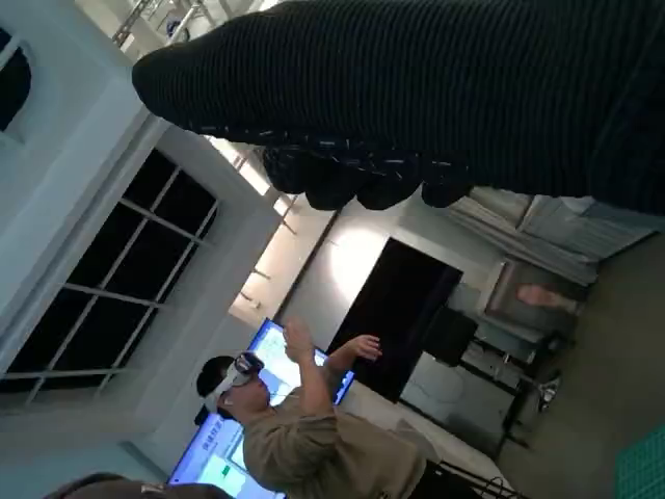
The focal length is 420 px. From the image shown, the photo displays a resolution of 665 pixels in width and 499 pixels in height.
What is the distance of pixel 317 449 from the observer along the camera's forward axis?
0.97m

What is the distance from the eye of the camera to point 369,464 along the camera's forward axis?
1.09m

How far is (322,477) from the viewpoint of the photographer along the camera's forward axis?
106.0 centimetres

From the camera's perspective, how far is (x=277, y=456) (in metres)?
0.98

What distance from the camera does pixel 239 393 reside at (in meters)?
1.21

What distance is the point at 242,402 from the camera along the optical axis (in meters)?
1.19

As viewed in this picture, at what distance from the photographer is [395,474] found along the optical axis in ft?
3.56

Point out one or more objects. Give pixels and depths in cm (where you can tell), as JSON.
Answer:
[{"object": "person", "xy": [313, 438], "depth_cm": 97.4}, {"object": "lit screen", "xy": [265, 359]}]

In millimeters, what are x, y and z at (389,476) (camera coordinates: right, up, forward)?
(149, -593, 1079)

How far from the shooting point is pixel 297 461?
97.4 cm
